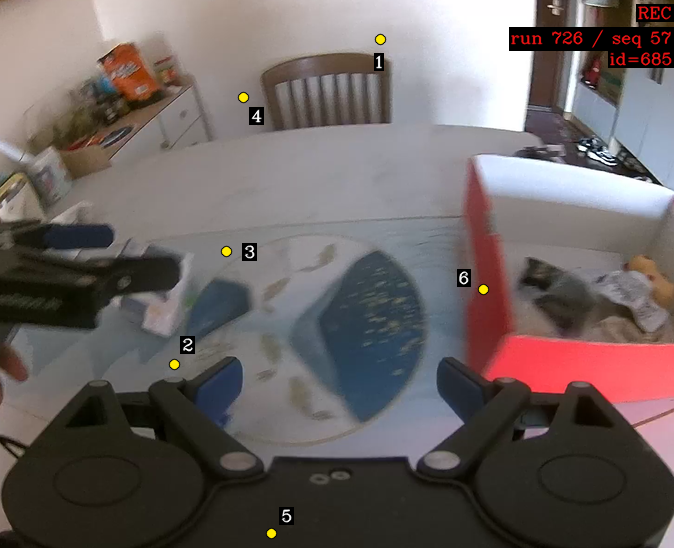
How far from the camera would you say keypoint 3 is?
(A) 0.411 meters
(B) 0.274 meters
(A) 0.411 meters
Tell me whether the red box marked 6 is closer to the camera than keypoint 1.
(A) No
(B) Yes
(B) Yes
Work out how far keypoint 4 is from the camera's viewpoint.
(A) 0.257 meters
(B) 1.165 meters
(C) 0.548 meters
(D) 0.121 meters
(B) 1.165 meters
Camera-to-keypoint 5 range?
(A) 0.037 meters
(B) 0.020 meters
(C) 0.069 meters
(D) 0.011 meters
(A) 0.037 meters
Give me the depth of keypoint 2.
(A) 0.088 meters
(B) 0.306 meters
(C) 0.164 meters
(B) 0.306 meters
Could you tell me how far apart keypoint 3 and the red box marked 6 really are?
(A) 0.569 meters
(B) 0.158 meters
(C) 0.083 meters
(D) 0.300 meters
(D) 0.300 meters
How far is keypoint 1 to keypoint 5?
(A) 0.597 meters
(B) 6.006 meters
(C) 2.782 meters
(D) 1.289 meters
(D) 1.289 meters
